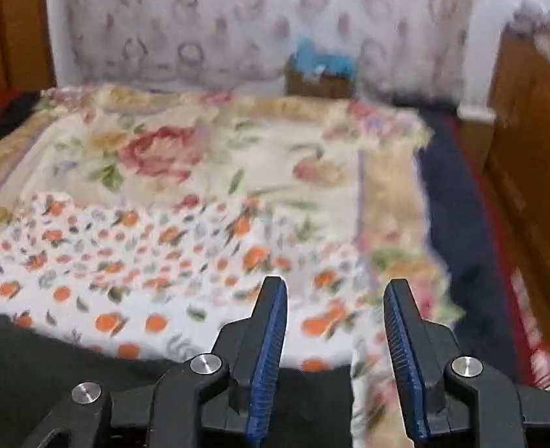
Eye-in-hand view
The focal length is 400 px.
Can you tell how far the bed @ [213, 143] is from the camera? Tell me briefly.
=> Approximately 3.7 ft.
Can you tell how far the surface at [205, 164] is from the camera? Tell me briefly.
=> Approximately 3.5 ft.
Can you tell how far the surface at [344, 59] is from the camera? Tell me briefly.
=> Approximately 5.8 ft.
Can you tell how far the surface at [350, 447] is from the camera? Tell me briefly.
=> Approximately 0.8 ft.
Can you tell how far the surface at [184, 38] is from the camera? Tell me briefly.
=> Approximately 6.2 ft.
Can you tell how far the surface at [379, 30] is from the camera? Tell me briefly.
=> Approximately 5.7 ft.
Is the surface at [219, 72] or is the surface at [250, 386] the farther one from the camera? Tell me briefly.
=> The surface at [219, 72].
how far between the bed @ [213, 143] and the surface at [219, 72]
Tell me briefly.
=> approx 3.4 ft
